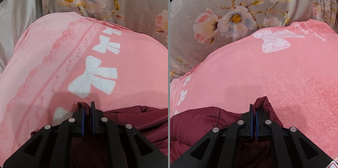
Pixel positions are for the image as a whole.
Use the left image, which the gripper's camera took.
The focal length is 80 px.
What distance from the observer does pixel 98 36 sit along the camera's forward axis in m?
0.270

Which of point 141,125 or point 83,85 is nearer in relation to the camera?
point 141,125

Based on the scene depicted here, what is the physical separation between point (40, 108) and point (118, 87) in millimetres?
161

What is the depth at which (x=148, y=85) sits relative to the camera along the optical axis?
0.515ft

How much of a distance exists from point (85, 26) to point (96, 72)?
23.6 cm

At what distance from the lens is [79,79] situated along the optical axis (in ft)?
0.547

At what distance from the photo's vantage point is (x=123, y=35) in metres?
0.290

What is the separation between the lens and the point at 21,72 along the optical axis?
0.604 feet

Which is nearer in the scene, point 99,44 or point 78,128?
point 78,128

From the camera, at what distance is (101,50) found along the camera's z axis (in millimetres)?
231

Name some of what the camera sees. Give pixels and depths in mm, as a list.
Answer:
- pink blanket (132, 64): 201 mm

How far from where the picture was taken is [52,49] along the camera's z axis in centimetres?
23.0

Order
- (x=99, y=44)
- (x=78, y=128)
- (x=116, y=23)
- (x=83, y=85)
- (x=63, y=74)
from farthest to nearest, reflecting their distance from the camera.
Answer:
(x=116, y=23)
(x=99, y=44)
(x=63, y=74)
(x=83, y=85)
(x=78, y=128)

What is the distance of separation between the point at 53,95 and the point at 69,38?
20.5 centimetres

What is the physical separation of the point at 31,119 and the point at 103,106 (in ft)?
0.447

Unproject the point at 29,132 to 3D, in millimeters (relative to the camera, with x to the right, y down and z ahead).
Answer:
(-100, 88, 100)

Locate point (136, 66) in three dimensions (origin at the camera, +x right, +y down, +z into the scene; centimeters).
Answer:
(15.8, -5.2, 19.6)

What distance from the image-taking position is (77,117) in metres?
0.086
